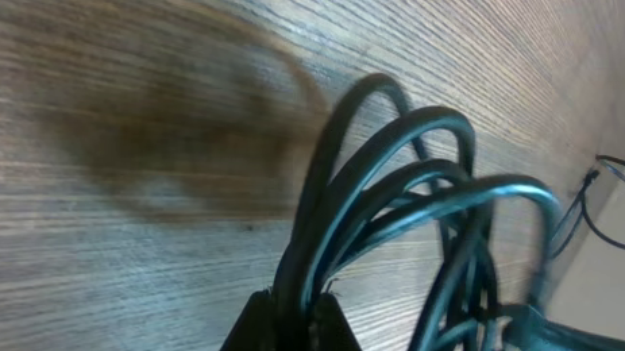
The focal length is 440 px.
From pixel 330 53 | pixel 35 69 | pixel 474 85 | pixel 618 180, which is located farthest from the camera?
pixel 618 180

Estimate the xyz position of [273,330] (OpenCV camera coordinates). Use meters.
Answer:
(-0.007, 0.028, 0.079)

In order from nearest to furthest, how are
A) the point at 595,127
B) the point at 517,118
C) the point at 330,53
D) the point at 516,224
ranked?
the point at 330,53 → the point at 517,118 → the point at 516,224 → the point at 595,127

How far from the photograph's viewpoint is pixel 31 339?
12.3cm

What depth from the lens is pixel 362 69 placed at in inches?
6.79

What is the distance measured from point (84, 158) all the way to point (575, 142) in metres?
0.482

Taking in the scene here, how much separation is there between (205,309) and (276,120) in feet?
0.258

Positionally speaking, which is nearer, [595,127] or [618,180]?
[595,127]

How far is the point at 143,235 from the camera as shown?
0.134m

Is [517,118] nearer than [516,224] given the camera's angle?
Yes

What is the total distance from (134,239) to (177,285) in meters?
0.029

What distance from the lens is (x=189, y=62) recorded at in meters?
0.120

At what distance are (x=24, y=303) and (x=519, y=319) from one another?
21.0 centimetres

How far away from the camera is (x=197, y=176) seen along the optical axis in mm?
139

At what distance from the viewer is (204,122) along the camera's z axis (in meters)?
0.132

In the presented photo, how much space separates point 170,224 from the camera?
140mm

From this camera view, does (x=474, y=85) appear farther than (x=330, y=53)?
Yes

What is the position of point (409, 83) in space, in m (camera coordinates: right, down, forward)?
(0.044, -0.042, 0.200)

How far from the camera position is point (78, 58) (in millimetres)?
99

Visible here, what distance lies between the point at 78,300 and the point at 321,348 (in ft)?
0.301

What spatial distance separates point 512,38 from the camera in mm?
255

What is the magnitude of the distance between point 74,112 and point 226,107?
0.145 feet

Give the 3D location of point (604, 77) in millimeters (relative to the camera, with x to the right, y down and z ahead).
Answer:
(282, -95, 429)
